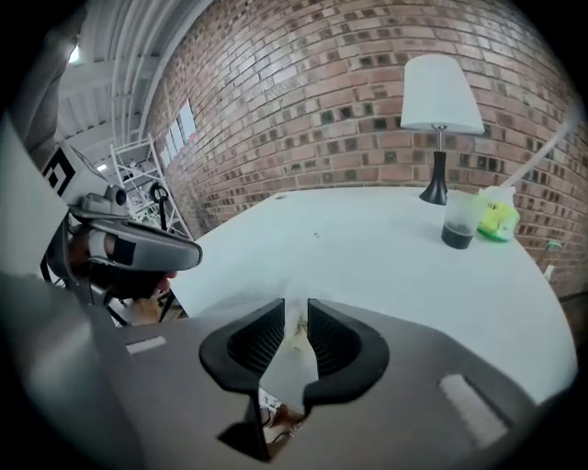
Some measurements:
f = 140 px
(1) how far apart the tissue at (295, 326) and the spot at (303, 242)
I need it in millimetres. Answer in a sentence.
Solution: The real-world distance between the tissue at (295, 326) and the spot at (303, 242) is approximately 148 mm.
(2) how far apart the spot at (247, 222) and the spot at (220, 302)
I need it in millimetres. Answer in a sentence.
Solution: The real-world distance between the spot at (247, 222) and the spot at (220, 302) is approximately 281 mm.
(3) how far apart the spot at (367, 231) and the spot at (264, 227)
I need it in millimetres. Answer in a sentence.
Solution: The real-world distance between the spot at (367, 231) and the spot at (264, 227) is approximately 246 mm.
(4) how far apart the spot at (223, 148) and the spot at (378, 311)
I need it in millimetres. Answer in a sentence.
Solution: The real-world distance between the spot at (223, 148) and the spot at (378, 311) is approximately 1012 mm.
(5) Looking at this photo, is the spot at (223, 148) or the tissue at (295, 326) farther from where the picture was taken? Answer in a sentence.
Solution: Of the spot at (223, 148) and the tissue at (295, 326), the one farther from the camera is the spot at (223, 148).
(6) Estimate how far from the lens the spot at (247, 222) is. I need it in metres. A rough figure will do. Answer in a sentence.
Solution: The estimated depth of the spot at (247, 222) from the camera is 0.41 m.
